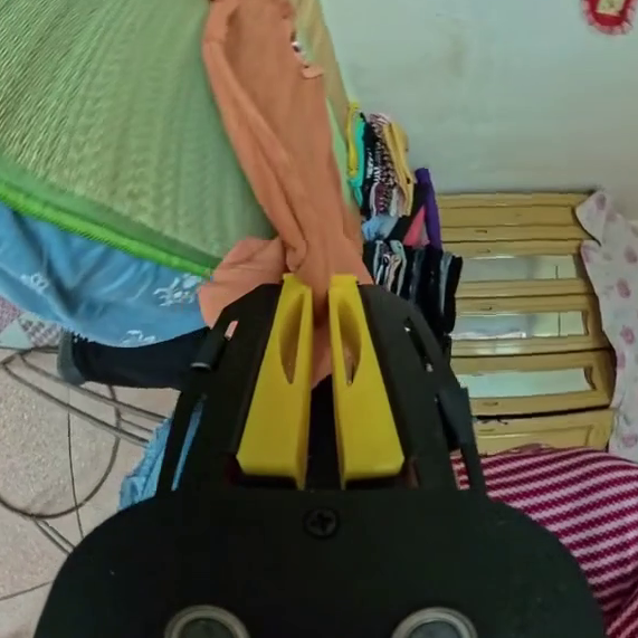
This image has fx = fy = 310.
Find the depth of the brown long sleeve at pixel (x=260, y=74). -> Approximately 35.7 cm.
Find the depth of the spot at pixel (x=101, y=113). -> Approximately 15.5 cm.
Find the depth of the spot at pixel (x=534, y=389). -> Approximately 149.5 cm.
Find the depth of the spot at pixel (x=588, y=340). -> Approximately 144.1 cm.
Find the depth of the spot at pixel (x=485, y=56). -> Approximately 69.2 cm.
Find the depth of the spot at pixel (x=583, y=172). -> Approximately 125.7 cm.
